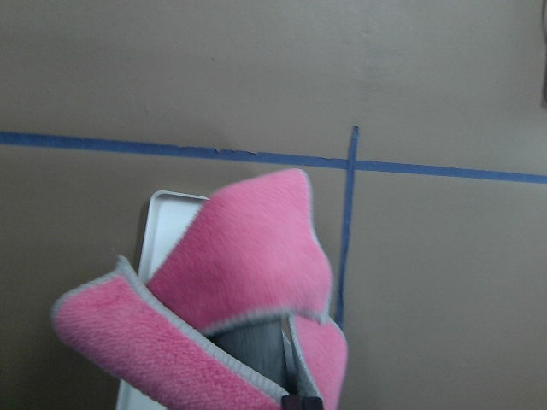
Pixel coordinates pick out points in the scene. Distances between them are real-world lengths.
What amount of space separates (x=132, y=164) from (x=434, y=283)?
0.341 meters

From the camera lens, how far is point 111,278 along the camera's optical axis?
0.222 meters

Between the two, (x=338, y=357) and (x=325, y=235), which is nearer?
(x=338, y=357)

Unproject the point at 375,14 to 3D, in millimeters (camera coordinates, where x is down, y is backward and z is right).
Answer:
(-191, -392, 100)

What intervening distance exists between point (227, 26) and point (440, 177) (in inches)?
10.62

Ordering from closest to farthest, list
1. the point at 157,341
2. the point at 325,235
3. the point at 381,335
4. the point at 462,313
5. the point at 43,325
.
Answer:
the point at 157,341, the point at 43,325, the point at 325,235, the point at 381,335, the point at 462,313

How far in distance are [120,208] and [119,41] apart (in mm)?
136

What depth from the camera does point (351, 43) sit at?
387 mm

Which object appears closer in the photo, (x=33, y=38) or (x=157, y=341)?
(x=157, y=341)

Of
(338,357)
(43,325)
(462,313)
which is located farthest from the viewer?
(462,313)

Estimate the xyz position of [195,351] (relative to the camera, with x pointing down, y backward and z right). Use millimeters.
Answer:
(68, -186, -37)

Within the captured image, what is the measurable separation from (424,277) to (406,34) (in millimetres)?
259

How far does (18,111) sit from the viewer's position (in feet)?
0.996

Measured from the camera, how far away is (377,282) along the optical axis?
422 mm

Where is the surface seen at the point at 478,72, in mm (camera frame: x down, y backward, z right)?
(-150, -438, 226)

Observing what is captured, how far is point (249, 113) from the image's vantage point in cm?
36.1

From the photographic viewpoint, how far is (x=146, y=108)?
1.093 feet

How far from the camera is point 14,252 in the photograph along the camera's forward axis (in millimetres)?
312

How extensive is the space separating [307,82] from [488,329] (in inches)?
14.32

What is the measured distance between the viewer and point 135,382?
0.621ft

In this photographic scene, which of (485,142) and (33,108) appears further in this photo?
(485,142)

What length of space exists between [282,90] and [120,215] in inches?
7.19

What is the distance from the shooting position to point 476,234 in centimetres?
45.8
